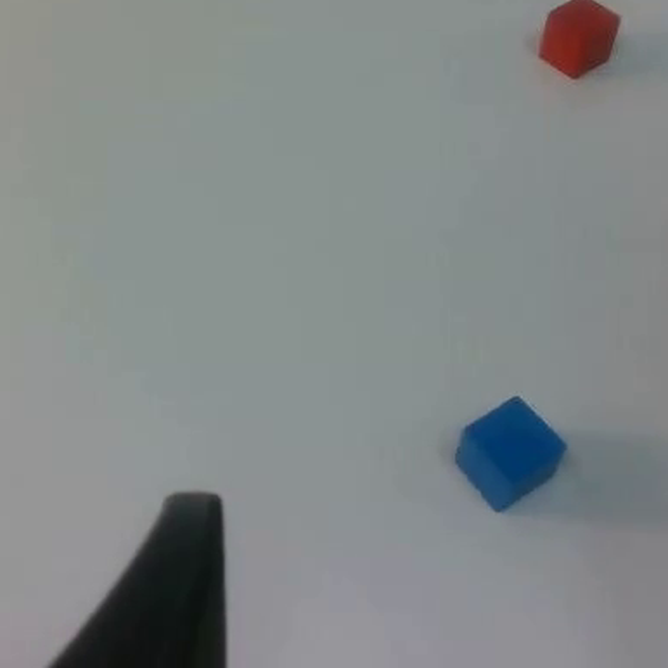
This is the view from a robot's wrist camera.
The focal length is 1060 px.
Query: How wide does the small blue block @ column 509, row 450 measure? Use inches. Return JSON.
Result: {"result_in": 1.5}
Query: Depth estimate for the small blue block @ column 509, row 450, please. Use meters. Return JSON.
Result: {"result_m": 0.416}
